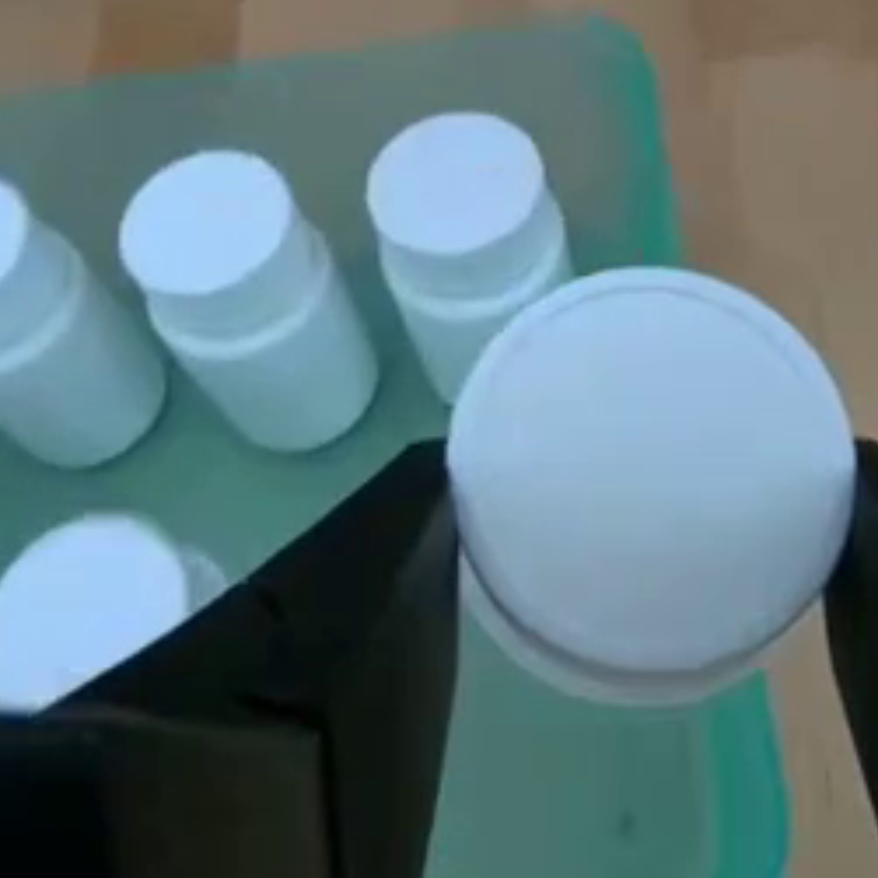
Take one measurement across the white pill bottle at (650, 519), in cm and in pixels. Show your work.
Actual size ≈ 3.8 cm
Edges: (650, 267), (650, 708)
Size in pixels = 708 − 267 = 441 px
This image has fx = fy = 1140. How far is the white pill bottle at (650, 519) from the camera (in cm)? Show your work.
Depth = focal length × actual size ÷ size in pixels = 1140 × 3.8 ÷ 441 = 9.8 cm
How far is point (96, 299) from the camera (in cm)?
25.1
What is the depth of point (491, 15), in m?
0.35
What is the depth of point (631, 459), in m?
0.10
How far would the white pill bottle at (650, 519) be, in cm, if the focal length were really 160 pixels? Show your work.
Depth = focal length × actual size ÷ size in pixels = 160 × 3.8 ÷ 441 = 1.4 cm
